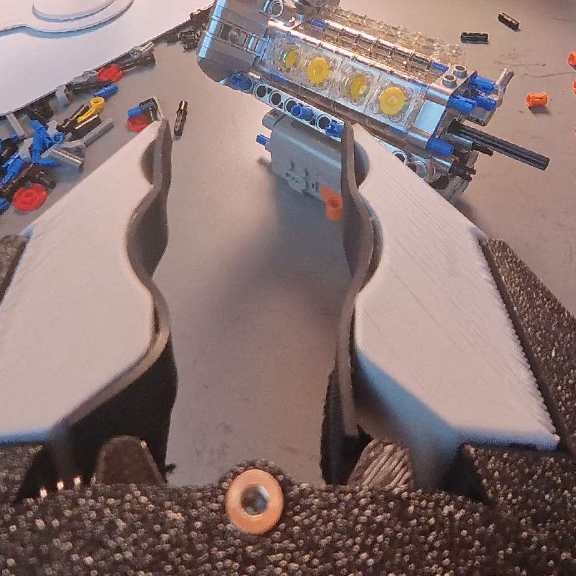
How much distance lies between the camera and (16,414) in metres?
0.067

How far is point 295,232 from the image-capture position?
0.223 meters

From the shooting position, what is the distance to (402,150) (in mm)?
174

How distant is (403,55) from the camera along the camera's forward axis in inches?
7.02

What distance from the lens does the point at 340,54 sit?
175 millimetres

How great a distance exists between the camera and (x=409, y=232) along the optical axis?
0.316 ft

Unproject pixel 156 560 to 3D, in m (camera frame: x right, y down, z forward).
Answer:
(-0.013, 0.025, 0.054)

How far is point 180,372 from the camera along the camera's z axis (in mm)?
194

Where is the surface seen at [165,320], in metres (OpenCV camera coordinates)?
(-0.019, 0.004, 0.081)

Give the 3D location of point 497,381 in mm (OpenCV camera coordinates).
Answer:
(28, 11, 74)

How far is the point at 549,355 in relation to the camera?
7.8 centimetres

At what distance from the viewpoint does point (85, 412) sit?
6.8 centimetres
